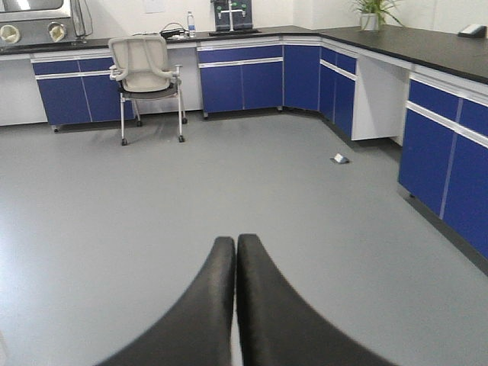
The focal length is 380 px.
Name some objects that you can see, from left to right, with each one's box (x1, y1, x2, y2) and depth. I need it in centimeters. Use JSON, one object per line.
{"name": "silver metal machine", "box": [0, 0, 92, 48], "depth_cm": 319.9}
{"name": "blue cabinet", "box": [33, 57, 120, 126], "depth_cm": 334.1}
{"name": "beige office chair", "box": [108, 35, 188, 146], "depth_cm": 286.7}
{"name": "clear plastic bottle", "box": [187, 11, 196, 37], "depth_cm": 338.9}
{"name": "blue cabinet", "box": [198, 45, 283, 114], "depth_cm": 347.3}
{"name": "blue cabinet", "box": [284, 45, 320, 111], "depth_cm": 334.5}
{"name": "blue cabinet", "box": [319, 47, 356, 138], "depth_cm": 281.5}
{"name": "blue cabinet", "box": [399, 110, 454, 216], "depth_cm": 175.9}
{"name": "blue cabinet", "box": [444, 136, 488, 258], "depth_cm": 153.3}

